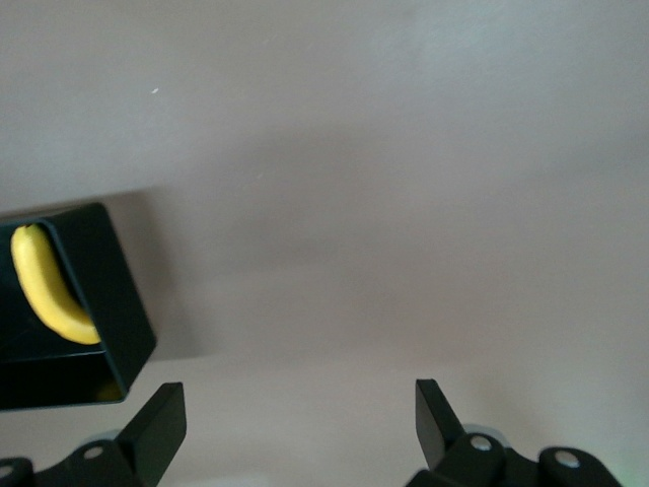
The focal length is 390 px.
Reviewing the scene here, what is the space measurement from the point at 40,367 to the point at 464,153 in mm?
655

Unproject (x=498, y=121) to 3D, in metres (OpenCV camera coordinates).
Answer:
(0.182, -0.132, 0.415)

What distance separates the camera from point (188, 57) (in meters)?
0.422

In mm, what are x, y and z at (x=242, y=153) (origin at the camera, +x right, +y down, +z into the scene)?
(-98, -106, 456)

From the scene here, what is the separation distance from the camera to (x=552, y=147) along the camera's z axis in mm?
420

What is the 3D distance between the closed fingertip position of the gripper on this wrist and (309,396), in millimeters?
450

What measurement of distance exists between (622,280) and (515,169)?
0.642ft

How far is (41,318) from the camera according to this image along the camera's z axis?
0.565m

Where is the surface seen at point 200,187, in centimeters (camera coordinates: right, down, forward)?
(-15.4, -7.0, 47.7)

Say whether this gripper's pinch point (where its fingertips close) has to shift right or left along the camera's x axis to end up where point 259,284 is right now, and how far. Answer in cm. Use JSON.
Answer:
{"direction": "left", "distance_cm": 7.9}

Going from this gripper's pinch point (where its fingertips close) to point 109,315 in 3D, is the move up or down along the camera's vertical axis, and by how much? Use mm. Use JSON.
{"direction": "down", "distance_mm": 25}

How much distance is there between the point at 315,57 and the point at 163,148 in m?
0.207

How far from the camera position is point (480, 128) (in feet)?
1.378

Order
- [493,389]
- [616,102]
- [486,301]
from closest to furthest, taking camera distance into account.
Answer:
[616,102]
[486,301]
[493,389]

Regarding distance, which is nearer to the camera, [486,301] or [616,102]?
[616,102]

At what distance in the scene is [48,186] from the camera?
0.497 m

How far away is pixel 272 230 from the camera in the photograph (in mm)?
489

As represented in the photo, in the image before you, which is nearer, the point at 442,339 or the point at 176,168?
the point at 176,168

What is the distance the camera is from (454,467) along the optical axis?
9.4 cm

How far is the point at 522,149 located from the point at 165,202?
1.386ft

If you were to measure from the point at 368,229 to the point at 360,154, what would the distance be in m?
0.091

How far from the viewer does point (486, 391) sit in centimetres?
54.6

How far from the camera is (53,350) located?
0.584 metres

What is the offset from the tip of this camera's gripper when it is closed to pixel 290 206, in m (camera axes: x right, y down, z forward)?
(-0.033, -0.106, 0.311)

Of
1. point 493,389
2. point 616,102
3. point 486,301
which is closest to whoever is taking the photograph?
point 616,102

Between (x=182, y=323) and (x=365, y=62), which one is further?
(x=182, y=323)

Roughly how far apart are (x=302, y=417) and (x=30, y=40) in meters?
0.594
